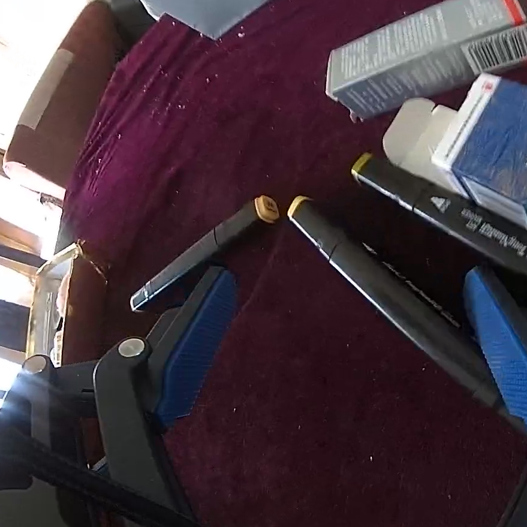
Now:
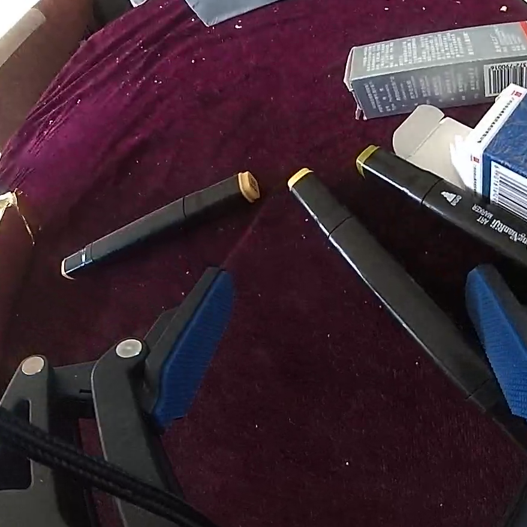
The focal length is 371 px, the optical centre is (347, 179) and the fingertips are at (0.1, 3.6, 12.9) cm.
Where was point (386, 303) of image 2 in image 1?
[386, 313]
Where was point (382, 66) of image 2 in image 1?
[359, 70]
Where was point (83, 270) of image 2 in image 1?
[149, 305]
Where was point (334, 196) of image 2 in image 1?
[329, 221]
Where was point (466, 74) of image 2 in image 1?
[445, 58]
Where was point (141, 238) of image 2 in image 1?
[189, 269]
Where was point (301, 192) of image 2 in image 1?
[300, 221]
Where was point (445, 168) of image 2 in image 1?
[436, 168]
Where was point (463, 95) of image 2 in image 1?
[450, 79]
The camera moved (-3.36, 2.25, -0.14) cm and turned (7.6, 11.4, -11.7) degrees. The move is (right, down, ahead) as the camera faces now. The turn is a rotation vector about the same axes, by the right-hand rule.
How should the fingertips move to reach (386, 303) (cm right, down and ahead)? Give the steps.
In image 1: (386, 313)
Lens distortion: small
With the camera's turn undone = (386, 313) rotated by (-7.6, -11.4, 11.7) degrees = (277, 371)
Parallax in x = 277 - 386 = -109 px
Pixels from centre = 277 - 347 = -70 px
Depth = (focal length · move right - pixels from centre · move ahead) / parallax = (371 · (-3.36) - (-70) · (-0.14)) / (-109) = (-1246.56 - 9.8) / (-109) = -1256.36 / (-109) = 11.5 cm
Right of the camera ≈ 1.3 cm
Down from the camera ≈ 4.1 cm
From the fingertips = (right, down, depth) - fingertips = (1.3, 4.1, 11.5) - (0.1, 3.6, 12.9) = (1.2, 0.5, -1.4) cm
If I closed now, would that point be between the fingertips? yes
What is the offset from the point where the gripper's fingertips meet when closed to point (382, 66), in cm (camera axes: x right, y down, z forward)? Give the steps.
In image 1: (359, 70)
Lens distortion: small
With the camera's turn undone = (359, 70) rotated by (-7.6, -11.4, 11.7) degrees = (302, 118)
Parallax in x = 302 - 382 = -80 px
Pixels from centre = 302 - 347 = -45 px
Depth = (focal length · move right - pixels from centre · move ahead) / parallax = (371 · (-3.36) - (-45) · (-0.14)) / (-80) = (-1246.56 - 6.3) / (-80) = -1252.86 / (-80) = 15.7 cm
Right of the camera ≈ 1.6 cm
Down from the camera ≈ -5.0 cm
From the fingertips = (right, down, depth) - fingertips = (1.6, -5.0, 15.7) - (0.1, 3.6, 12.9) = (1.5, -8.6, 2.8) cm
If I closed now, would that point be between the fingertips? no
